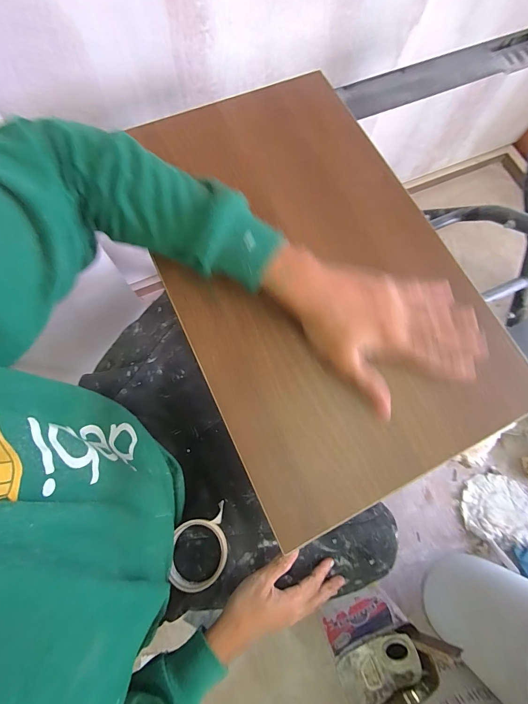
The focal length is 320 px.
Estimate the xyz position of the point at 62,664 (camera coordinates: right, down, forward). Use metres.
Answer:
(-0.124, 0.193, 0.205)

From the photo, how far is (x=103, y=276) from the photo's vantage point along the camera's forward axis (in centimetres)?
72.0

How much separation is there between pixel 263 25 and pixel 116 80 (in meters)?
0.241

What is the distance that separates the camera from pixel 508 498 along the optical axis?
803 millimetres

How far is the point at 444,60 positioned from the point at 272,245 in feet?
1.517

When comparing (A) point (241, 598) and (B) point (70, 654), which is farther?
(A) point (241, 598)

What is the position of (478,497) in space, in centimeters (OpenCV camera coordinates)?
(54.1, 36.6, 81.0)

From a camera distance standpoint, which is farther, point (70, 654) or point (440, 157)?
point (440, 157)

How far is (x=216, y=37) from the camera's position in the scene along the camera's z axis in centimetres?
47.7

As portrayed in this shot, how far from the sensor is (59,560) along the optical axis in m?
0.229

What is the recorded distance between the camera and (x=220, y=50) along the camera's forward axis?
496 millimetres

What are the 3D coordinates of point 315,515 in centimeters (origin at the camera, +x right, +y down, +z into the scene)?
(4.5, 14.3, 28.4)

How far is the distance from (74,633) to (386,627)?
1.877 ft

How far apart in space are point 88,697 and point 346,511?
0.217 meters

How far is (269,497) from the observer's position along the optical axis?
289 millimetres

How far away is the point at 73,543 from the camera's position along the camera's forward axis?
0.247 meters

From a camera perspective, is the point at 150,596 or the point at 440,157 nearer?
the point at 150,596

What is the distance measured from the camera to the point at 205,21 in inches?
17.85

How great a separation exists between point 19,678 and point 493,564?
871 mm

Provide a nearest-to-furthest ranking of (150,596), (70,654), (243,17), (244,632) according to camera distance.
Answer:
(70,654), (150,596), (244,632), (243,17)

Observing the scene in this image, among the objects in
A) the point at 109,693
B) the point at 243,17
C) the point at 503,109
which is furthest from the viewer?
the point at 503,109

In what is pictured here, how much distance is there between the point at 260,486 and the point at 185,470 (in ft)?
1.014

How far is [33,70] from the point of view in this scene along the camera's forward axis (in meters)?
0.419
